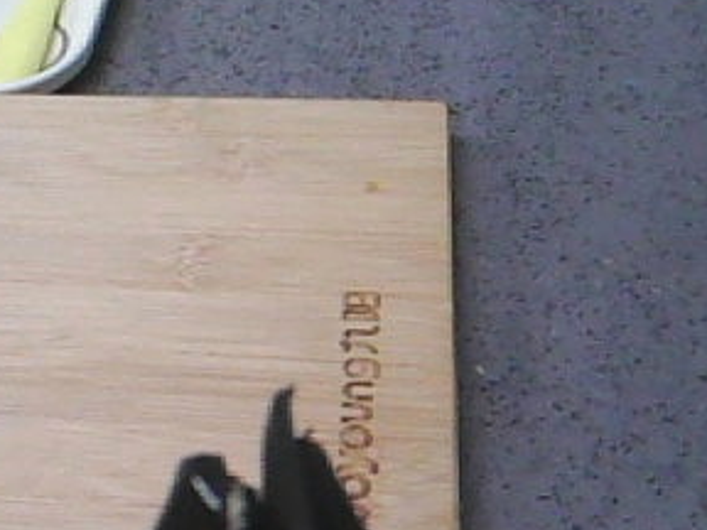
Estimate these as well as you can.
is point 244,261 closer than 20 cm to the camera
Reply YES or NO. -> NO
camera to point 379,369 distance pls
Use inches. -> 12.2
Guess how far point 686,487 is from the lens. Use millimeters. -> 306
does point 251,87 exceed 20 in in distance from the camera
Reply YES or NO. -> NO
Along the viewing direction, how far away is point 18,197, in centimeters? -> 35.3
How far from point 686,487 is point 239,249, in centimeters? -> 13.0
